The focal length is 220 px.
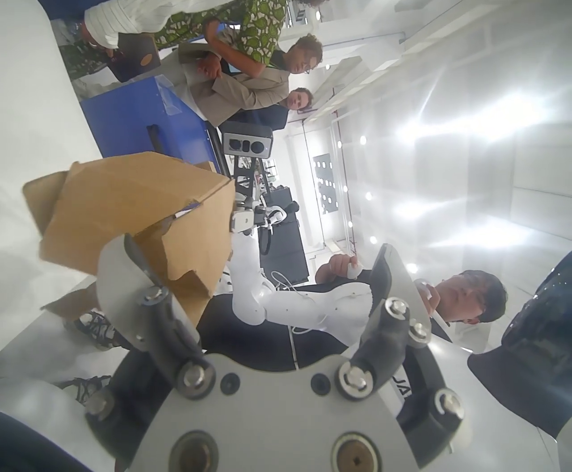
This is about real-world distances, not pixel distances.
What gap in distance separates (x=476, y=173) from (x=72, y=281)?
19.316 feet

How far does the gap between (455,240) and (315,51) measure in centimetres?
507.7

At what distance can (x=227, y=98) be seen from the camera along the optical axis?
1.308 metres

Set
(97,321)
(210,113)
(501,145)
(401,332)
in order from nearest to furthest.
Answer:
(401,332)
(97,321)
(210,113)
(501,145)

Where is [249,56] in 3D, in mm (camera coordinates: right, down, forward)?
(-144, -893, 1030)

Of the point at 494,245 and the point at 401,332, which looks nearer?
the point at 401,332

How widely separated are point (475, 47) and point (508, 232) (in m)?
3.667

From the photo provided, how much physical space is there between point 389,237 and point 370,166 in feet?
7.055

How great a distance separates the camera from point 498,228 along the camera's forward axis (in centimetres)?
386.5

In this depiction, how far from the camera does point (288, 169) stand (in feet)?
22.826

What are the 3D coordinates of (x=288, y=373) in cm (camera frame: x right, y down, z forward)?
(0.3, 4.0, 6.1)

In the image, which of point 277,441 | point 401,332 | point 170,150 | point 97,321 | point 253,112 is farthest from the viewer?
point 253,112

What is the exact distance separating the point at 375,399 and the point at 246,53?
1352mm

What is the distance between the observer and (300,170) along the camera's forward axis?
7055mm

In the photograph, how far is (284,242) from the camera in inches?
159.03

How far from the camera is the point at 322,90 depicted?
6.657 meters

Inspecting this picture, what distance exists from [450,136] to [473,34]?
6.533 feet

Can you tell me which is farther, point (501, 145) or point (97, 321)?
point (501, 145)

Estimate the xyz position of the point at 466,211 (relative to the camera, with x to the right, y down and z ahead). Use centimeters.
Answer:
(397.6, -50.6, 431.0)

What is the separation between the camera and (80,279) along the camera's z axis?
380mm

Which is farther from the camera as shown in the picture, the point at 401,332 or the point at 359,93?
the point at 359,93

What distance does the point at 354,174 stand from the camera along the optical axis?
6.883 m

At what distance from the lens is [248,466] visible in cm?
4.3
